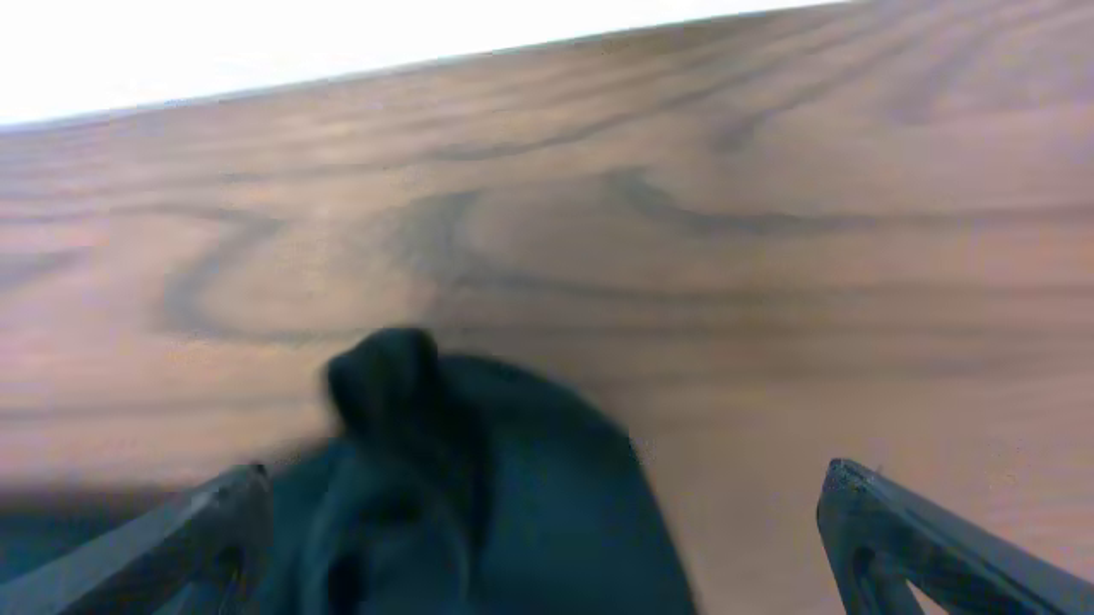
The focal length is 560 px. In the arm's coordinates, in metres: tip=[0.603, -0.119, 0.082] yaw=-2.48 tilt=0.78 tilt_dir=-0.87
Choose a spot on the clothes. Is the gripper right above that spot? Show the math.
Clothes: at (462, 496)
Spot straight below the gripper: (553, 507)
Error right in the image ≈ -0.028 m
Error up in the image ≈ 0.003 m
Image right, in the arm's axes = (cos(yaw), sin(yaw)) = (cos(-2.48), sin(-2.48)) = (-0.789, -0.614)
Image up, in the arm's axes = (-sin(yaw), cos(yaw)) = (0.614, -0.789)
Move = error right * image right + error up * image up = -0.028 * (-0.789, -0.614) + 0.003 * (0.614, -0.789) = (0.024, 0.015) m
Target = tip + move = (0.603, -0.119) + (0.024, 0.015) = (0.627, -0.104) m
Distance to move = sqrt(0.024^2 + 0.015^2) = 0.028 m
Lined up (within 0.02 m)? 0.028 >= 0.02, so no
